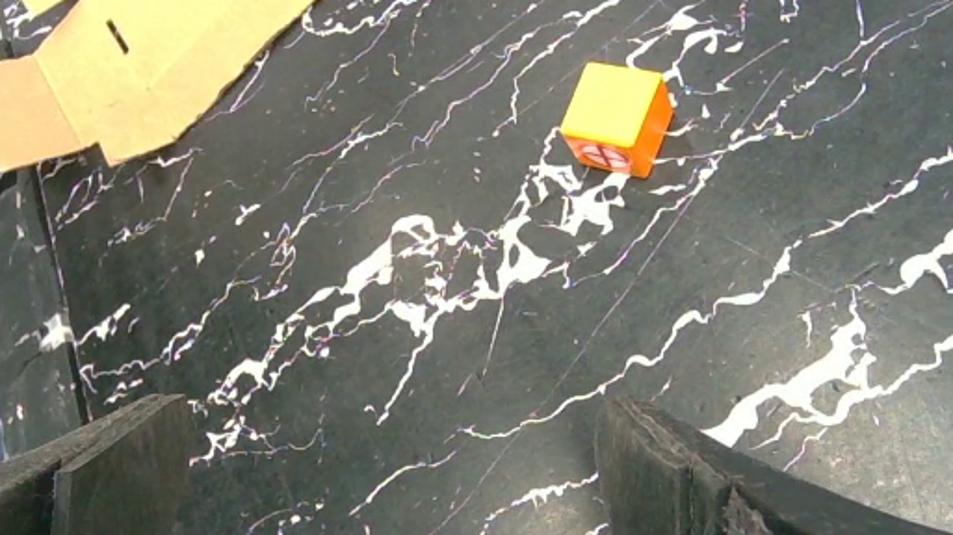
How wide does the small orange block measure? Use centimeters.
3.6cm
